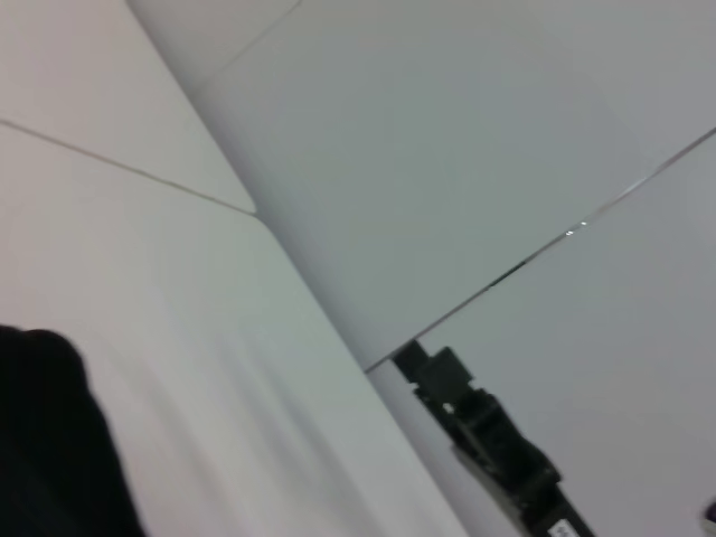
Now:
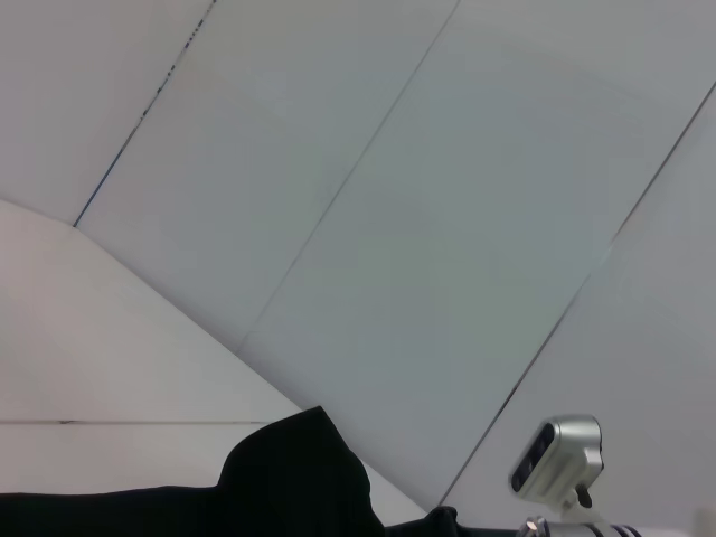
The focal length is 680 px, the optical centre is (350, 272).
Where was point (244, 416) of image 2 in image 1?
[159, 168]
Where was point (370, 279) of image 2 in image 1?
[394, 52]
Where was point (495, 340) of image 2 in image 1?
[524, 189]
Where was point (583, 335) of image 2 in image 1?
[642, 220]
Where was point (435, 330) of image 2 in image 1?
[453, 150]
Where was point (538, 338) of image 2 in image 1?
[582, 205]
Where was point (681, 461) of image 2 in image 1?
[694, 414]
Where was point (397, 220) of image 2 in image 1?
out of view
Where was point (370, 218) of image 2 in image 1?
out of view
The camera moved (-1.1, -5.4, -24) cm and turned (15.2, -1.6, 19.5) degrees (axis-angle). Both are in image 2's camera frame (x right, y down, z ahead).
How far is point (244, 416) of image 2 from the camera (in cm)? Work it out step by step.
Match in image 1: (159, 168)
Lens distortion: small
Without the rotation = (159, 168) rotated by (-15.2, 1.6, -19.5) degrees = (185, 413)
Shift in x = 185 − 244 = -59 px
Pixels from centre = 185 − 350 = -165 px
Depth = (focal length × move right − pixels from centre × move ahead) / shift = (680 × (-1.1) − (-165) × (-24)) / (-59) = (-748 − 3960) / (-59) = -4708 / (-59) = 79.8 cm
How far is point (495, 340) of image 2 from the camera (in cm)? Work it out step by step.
Match in image 1: (524, 189)
Lens distortion: small
Without the rotation = (524, 189) rotated by (-15.2, 1.6, -19.5) degrees = (535, 310)
Shift in x = 535 − 495 = 40 px
Pixels from centre = 535 − 350 = 185 px
Depth = (focal length × move right − pixels from centre × move ahead) / shift = (680 × (-1.1) − 185 × (-24)) / 40 = (-748 − (-4440)) / 40 = 3692 / 40 = 92.3 cm
